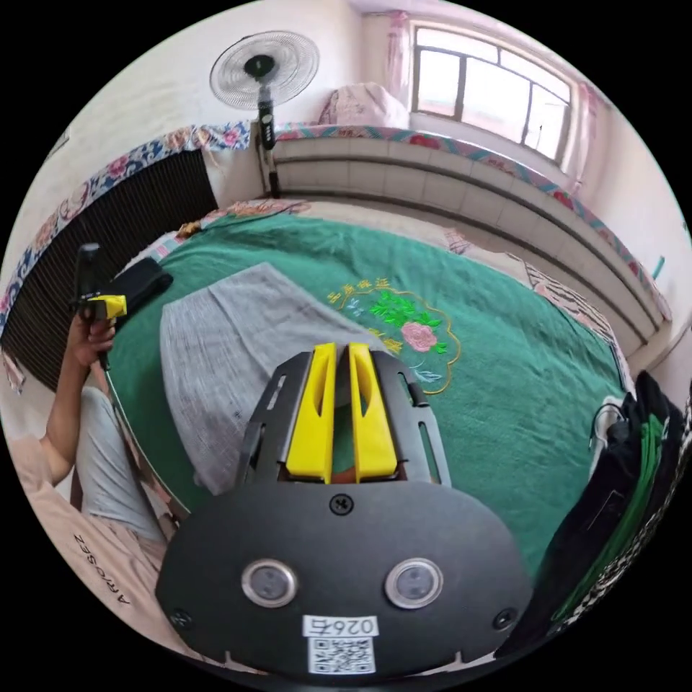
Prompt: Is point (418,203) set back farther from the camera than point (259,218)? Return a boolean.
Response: True

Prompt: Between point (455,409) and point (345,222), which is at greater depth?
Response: It's point (345,222).

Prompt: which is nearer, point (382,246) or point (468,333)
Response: Point (468,333) is closer to the camera.

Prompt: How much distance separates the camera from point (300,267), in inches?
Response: It's about 27.0 inches away.

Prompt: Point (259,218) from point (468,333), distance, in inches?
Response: Estimated: 45.6 inches.

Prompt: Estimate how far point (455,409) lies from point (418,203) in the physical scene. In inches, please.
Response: Roughly 70.0 inches in a straight line.

